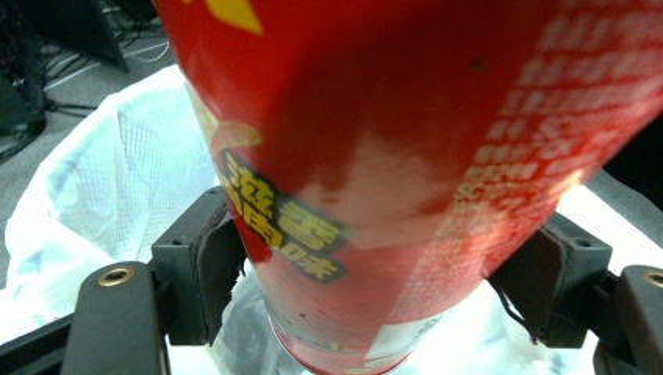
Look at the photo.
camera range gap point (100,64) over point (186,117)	1.47 m
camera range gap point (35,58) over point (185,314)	1.49 m
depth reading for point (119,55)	1.45 m
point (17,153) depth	1.29 m
